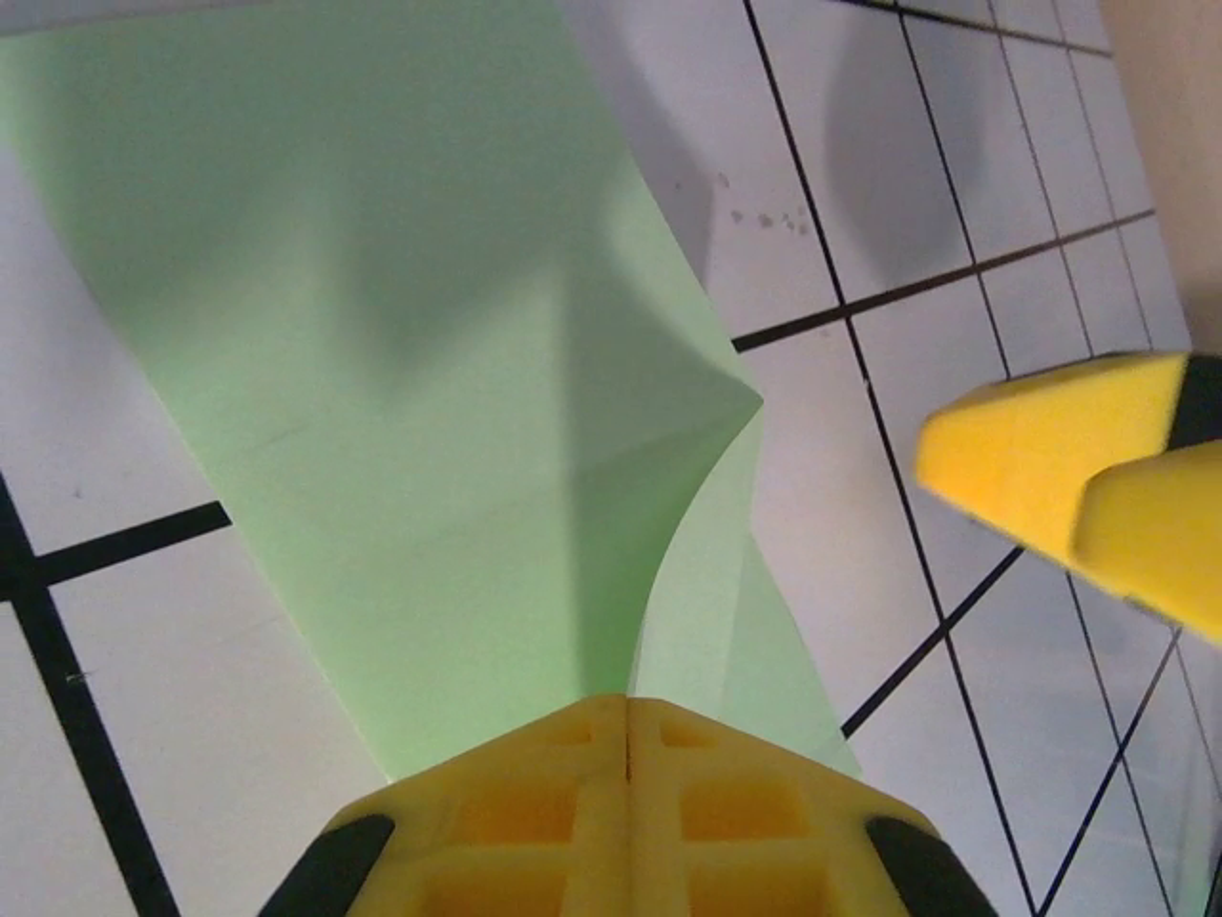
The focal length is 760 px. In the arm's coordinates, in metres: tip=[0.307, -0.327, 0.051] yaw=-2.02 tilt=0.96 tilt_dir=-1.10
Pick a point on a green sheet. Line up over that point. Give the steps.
Green sheet: pixel (367, 230)
Where the gripper would land: (457, 717)
Gap right in the image ≈ -0.023 m
Gap up in the image ≈ 0.079 m
Image right, in the arm's axes = (cos(yaw), sin(yaw)) = (cos(-2.02), sin(-2.02)) = (-0.434, -0.901)
Image up, in the arm's axes = (-sin(yaw), cos(yaw)) = (0.901, -0.434)
Move = gap right * image right + gap up * image up = -0.023 * (-0.434, -0.901) + 0.079 * (0.901, -0.434) = (0.081, -0.014) m
New position = tip + move = (0.307, -0.327) + (0.081, -0.014) = (0.388, -0.341) m
Distance to move = sqrt(0.081^2 + (-0.014)^2) = 0.082 m
Lined up before the move (within 0.02 m)? 0.082 >= 0.02, so no
